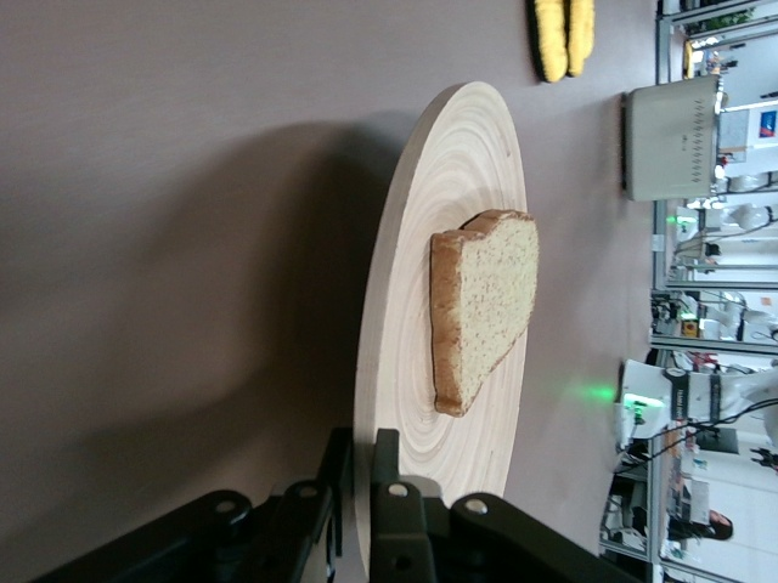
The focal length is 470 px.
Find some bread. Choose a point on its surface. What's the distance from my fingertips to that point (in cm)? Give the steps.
Where the fingertips would meet: at (363, 474), depth ≈ 16.4 cm
Bread: at (481, 261), depth ≈ 26.5 cm
Ahead = object depth − fingertip depth = 26.5 − 16.4 = 10.1 cm
Right of the fingertips ≈ 6.0 cm
Down from the fingertips ≈ -8.2 cm
Distance = √(ahead² + right² + down²) = √(10.1² + 6.0² + (-8.2)²) = 14.3 cm
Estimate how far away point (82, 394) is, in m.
0.155
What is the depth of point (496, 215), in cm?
29.0
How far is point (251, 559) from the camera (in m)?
0.086
